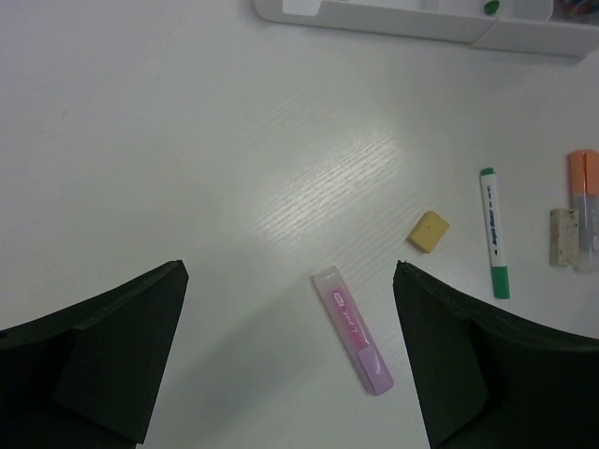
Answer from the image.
Give the true size of the pink pen along its longest axis. Answer in cm. Answer in JSON.
=> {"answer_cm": 11.7}
Any idea how wide the tan eraser block @ x=427, y=233 is in cm? Answer in JSON.
=> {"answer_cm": 2.5}
In the real world, how wide is the pink pen in cm? Answer in JSON.
=> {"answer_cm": 2.5}
